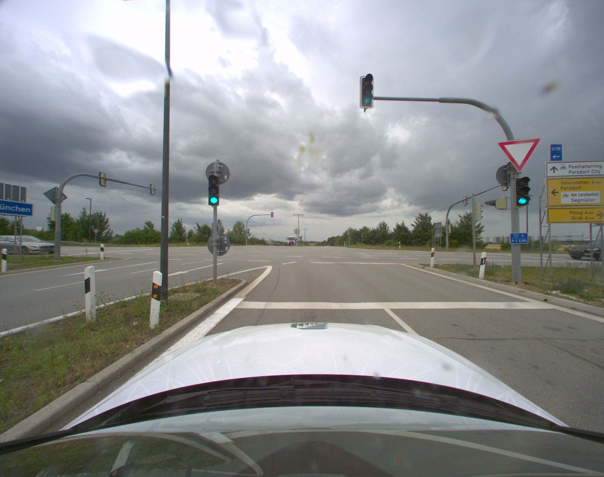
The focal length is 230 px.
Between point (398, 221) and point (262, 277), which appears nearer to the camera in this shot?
point (262, 277)

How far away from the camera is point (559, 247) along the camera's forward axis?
32.5 meters

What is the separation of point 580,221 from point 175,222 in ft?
162

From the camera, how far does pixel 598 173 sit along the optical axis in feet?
34.0

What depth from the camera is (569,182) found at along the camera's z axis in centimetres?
842

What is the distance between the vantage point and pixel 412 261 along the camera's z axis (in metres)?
14.9

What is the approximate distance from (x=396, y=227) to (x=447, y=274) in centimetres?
3827

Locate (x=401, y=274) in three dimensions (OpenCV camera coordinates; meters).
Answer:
(3.99, 1.55, 9.45)

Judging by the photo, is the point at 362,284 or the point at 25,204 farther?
the point at 25,204

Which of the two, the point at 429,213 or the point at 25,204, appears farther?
the point at 429,213

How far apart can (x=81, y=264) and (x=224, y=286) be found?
37.8ft

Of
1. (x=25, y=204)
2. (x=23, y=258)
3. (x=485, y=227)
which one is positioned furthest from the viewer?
(x=485, y=227)

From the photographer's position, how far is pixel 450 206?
91.4 ft

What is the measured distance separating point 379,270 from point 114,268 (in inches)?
514

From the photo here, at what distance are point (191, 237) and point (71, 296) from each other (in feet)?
141

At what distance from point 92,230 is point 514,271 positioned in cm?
4664

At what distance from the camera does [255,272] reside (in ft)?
32.6

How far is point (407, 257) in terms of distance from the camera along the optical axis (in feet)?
60.5

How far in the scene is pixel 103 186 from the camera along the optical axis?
56.5 ft

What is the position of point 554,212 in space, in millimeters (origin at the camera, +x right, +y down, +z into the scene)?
(9293, -889, 8448)

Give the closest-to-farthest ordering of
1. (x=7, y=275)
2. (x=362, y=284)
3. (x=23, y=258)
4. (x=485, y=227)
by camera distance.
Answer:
1. (x=362, y=284)
2. (x=7, y=275)
3. (x=23, y=258)
4. (x=485, y=227)

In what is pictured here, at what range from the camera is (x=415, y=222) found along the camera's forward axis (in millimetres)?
43487

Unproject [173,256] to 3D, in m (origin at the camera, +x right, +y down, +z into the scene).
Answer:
(-10.48, 1.47, 17.91)
